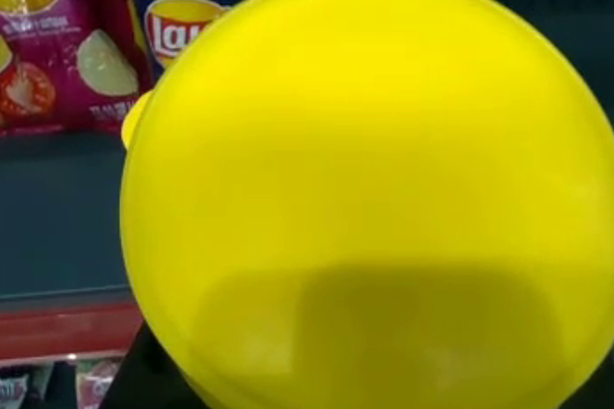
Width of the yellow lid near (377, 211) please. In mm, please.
~63 mm.
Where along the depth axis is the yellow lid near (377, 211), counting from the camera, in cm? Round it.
~7 cm.
